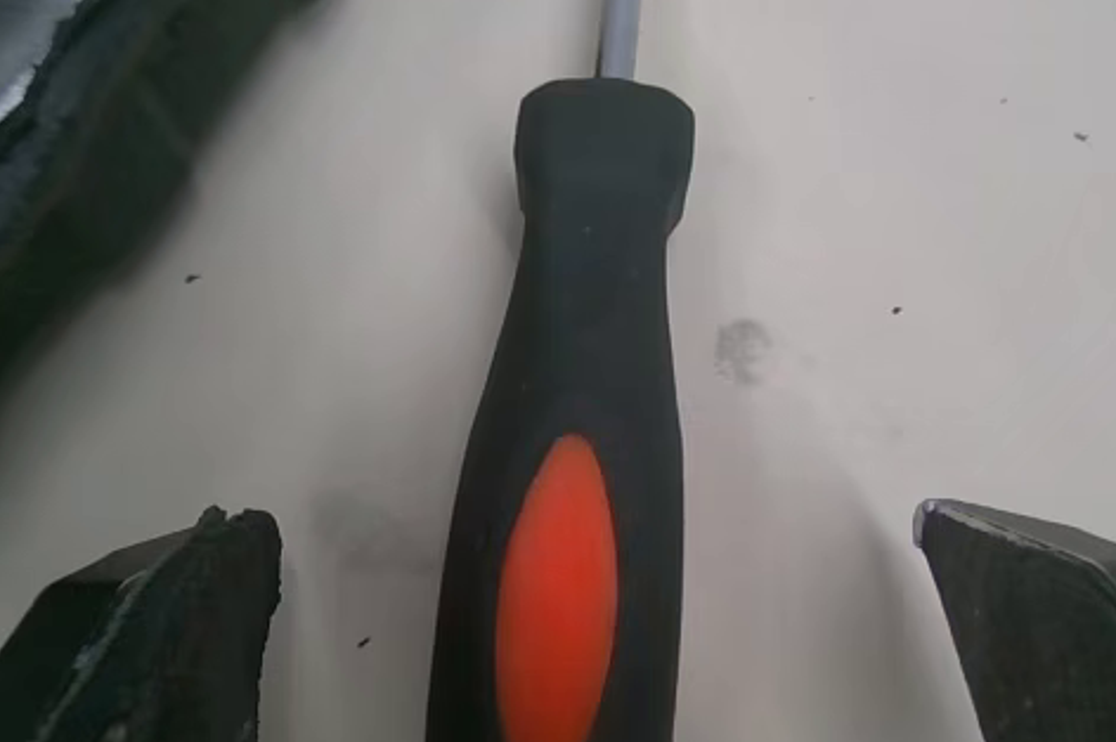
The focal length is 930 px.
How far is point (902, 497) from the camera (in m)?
0.109
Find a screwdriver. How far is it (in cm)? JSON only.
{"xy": [554, 662], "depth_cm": 8.4}
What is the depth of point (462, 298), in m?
0.118
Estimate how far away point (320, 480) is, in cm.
11.0
